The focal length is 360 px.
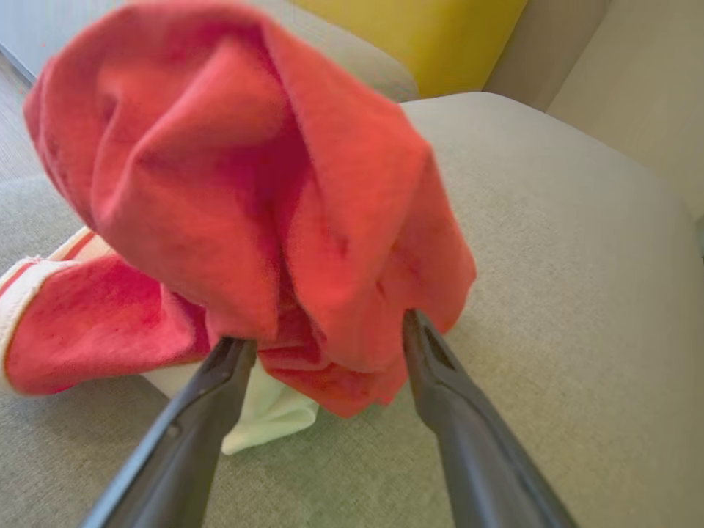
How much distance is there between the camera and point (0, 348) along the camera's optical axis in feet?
0.341

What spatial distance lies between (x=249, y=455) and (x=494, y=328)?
0.147m

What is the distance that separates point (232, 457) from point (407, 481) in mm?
67

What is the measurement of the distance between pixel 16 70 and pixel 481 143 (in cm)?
134.4

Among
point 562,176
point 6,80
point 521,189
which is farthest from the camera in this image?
point 6,80

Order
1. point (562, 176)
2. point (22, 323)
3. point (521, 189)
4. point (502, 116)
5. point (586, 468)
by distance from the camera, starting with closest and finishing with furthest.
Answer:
point (22, 323) → point (586, 468) → point (521, 189) → point (562, 176) → point (502, 116)

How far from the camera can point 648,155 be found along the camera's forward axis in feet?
3.223

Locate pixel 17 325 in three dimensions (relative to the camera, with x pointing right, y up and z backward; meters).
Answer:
(-0.108, -0.020, -0.108)

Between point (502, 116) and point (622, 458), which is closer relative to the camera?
point (622, 458)

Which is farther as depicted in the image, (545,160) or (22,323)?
(545,160)

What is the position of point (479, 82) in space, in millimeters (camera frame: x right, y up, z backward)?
(310, 441, -898)

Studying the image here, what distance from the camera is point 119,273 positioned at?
4.77 inches

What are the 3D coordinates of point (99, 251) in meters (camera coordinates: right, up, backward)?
(-0.096, 0.005, -0.132)

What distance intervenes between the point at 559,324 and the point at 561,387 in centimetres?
4.8

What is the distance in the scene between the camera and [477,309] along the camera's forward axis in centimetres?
22.0

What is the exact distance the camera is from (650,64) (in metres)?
0.919

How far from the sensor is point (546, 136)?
507 mm

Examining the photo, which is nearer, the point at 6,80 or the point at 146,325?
the point at 146,325

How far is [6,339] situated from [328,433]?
117mm

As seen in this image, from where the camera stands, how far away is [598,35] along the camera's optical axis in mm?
951

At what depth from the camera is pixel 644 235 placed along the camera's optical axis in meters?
0.358

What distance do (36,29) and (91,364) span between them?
3.526ft

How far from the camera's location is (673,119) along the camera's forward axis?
934 mm
